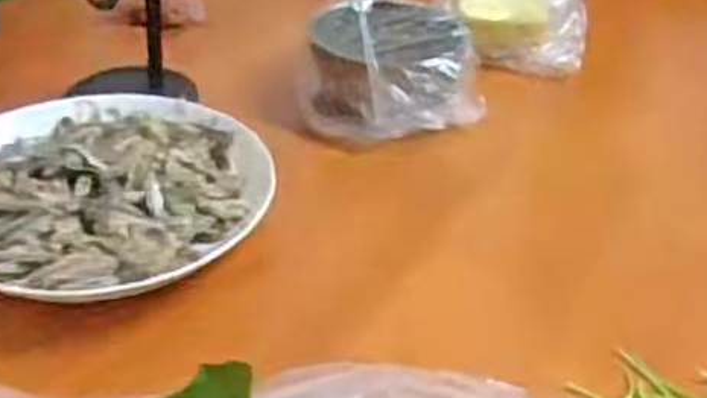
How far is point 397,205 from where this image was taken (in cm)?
59.8

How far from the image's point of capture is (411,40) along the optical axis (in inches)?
27.22

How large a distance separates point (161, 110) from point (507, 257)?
0.821ft

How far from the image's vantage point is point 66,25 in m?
0.778

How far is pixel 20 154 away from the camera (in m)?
0.590

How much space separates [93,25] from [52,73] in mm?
59

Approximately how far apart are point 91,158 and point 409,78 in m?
0.220

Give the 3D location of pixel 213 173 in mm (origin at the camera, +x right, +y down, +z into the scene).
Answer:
(-87, -16, 599)

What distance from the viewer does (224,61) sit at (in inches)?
30.52

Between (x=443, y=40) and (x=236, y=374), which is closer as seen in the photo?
(x=236, y=374)

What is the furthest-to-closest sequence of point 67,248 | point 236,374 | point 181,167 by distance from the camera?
point 181,167
point 67,248
point 236,374

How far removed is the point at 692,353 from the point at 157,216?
12.22 inches

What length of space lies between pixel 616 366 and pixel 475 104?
0.860 ft

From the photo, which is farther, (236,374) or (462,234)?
(462,234)

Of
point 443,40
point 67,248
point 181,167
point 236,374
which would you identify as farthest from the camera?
point 443,40

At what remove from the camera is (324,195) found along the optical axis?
0.595m

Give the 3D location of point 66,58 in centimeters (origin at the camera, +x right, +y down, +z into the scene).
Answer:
(-22.8, -11.2, 76.1)

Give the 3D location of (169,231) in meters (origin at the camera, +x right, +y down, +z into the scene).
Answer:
(-0.104, 0.018, 0.550)

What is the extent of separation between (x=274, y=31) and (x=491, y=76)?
194 mm

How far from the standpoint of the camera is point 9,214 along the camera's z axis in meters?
0.556

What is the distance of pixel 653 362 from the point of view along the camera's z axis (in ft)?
1.695

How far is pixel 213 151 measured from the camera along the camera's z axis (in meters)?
0.629

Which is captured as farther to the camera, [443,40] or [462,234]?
[443,40]
